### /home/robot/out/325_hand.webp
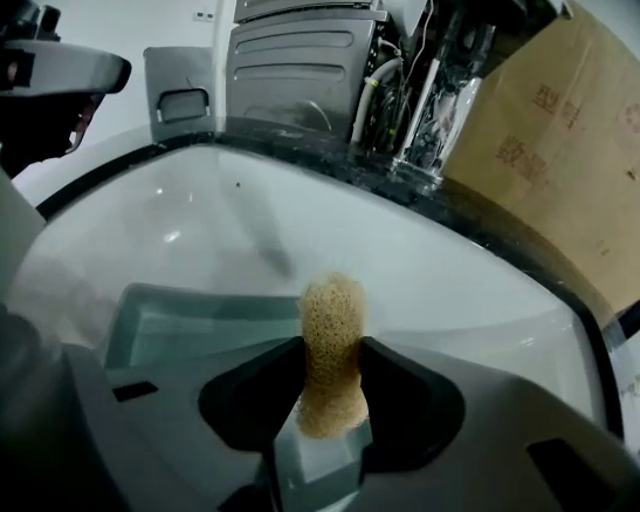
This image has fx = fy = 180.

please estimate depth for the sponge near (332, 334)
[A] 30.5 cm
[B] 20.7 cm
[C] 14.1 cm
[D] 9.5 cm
D
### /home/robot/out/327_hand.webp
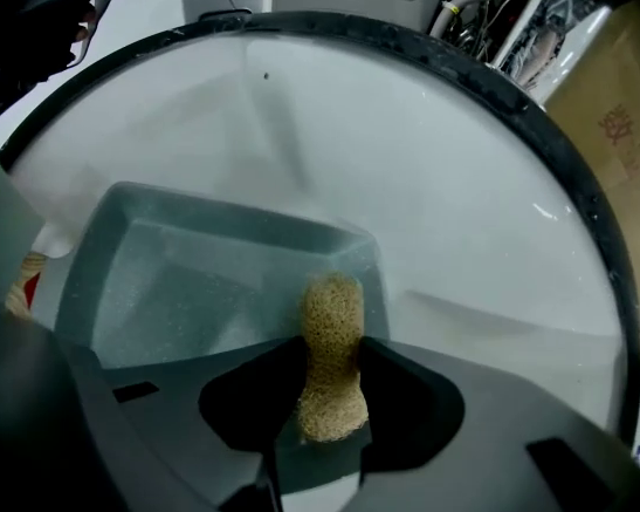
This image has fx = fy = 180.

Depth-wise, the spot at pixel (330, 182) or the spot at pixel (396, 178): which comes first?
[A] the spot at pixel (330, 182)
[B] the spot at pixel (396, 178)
B
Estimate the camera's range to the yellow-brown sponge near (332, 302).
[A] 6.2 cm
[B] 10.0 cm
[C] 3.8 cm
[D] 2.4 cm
B
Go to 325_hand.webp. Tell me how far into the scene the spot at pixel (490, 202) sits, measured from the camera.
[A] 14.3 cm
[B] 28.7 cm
A
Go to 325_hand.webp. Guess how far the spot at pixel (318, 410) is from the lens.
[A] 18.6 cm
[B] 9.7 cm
B
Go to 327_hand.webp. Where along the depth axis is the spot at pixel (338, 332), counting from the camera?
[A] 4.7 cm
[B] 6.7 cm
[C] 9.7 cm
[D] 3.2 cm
C
